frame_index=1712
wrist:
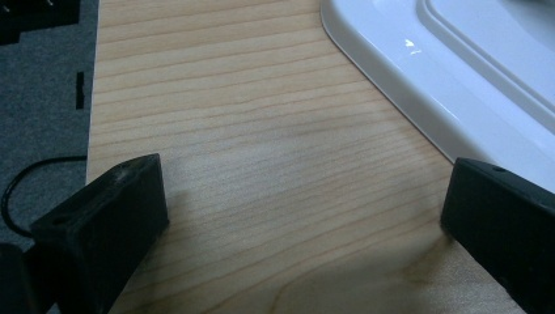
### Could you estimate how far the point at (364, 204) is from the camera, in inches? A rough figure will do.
Seen from the camera, the point at (364, 204) lies at a depth of 4 inches.

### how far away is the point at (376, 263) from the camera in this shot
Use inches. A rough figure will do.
The distance between the lens and the point at (376, 263) is 4 inches.

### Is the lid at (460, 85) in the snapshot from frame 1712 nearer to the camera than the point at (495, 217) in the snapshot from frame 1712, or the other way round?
Comparing the point at (495, 217) in the snapshot from frame 1712 and the lid at (460, 85) in the snapshot from frame 1712, the smaller distance from the camera belongs to the point at (495, 217) in the snapshot from frame 1712.

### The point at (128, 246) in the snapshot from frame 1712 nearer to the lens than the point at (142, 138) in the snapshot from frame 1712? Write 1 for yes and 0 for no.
1

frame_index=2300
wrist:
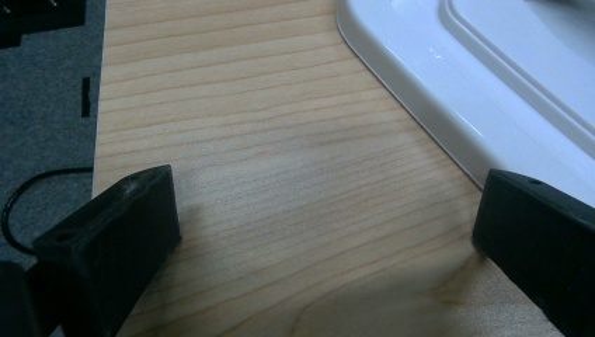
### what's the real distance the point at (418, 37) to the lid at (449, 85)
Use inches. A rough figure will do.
The straight-line distance between the point at (418, 37) and the lid at (449, 85) is 1 inch.

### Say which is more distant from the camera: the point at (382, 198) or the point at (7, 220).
Comparing the point at (382, 198) with the point at (7, 220), the object at greater depth is the point at (7, 220).

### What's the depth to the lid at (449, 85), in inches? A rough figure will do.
The lid at (449, 85) has a depth from the camera of 4 inches.

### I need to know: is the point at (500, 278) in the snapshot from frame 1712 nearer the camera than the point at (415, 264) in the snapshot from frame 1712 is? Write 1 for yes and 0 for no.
1

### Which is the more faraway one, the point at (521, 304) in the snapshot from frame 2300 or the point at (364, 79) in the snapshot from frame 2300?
Depth comparison of the point at (521, 304) in the snapshot from frame 2300 and the point at (364, 79) in the snapshot from frame 2300: the farther is the point at (364, 79) in the snapshot from frame 2300.

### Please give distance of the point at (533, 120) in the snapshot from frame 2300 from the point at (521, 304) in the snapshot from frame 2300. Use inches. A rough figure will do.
The direct distance between the point at (533, 120) in the snapshot from frame 2300 and the point at (521, 304) in the snapshot from frame 2300 works out to 3 inches.

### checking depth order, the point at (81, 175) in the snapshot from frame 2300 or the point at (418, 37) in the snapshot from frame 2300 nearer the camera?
Of the point at (81, 175) in the snapshot from frame 2300 and the point at (418, 37) in the snapshot from frame 2300, the lower depth value goes to the point at (418, 37) in the snapshot from frame 2300.

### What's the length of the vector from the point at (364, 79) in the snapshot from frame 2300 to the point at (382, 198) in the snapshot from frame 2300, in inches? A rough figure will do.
The point at (382, 198) in the snapshot from frame 2300 lies at a distance from the point at (364, 79) in the snapshot from frame 2300 of about 2 inches.

